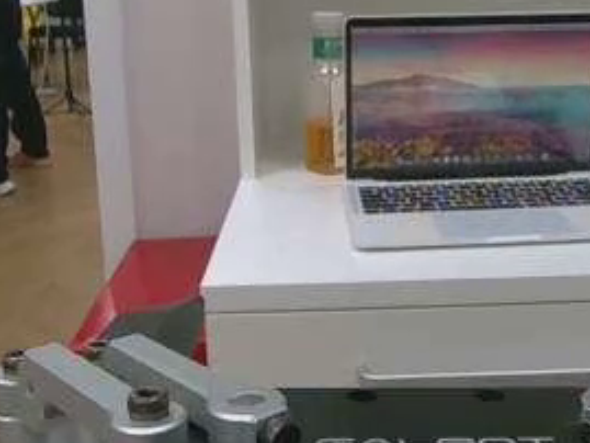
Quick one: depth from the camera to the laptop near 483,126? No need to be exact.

0.98 m

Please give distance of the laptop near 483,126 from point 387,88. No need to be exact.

0.12 m

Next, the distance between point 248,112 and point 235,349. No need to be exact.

0.36 m

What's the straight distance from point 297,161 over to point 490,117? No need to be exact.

0.30 m

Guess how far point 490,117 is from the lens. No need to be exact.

0.97 m

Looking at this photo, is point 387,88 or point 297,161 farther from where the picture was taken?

Point 297,161

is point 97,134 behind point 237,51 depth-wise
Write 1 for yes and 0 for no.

1

